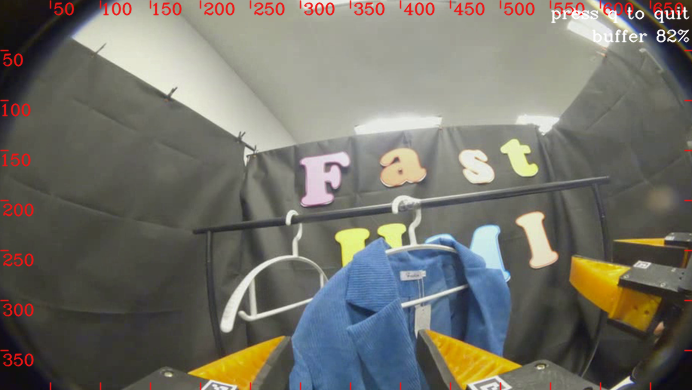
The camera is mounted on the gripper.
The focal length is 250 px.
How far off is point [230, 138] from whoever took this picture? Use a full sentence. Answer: Point [230, 138] lies at roughly 1.40m from the camera.
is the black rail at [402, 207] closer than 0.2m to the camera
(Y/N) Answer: N
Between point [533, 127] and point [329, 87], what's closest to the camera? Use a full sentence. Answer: Comparing how far point [533, 127] and point [329, 87] are from the camera, the nearer is point [533, 127].
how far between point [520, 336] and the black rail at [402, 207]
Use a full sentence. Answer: The estimated distance from the black rail at [402, 207] to point [520, 336] is 0.82m.
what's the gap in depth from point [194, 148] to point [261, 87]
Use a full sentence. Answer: From the viewpoint, point [261, 87] is farther than point [194, 148] by approximately 1.44m.
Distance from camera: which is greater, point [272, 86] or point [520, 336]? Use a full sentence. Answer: Between point [272, 86] and point [520, 336], the more distant from the lens is point [272, 86].
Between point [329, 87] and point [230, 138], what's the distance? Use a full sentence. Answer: The direct distance between point [329, 87] and point [230, 138] works out to 1.65m.
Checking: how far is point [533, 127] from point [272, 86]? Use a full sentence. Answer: distance from point [533, 127] to point [272, 86] is roughly 2.64m
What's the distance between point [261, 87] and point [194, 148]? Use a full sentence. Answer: A string stretched from point [261, 87] to point [194, 148] would measure 1.88m.
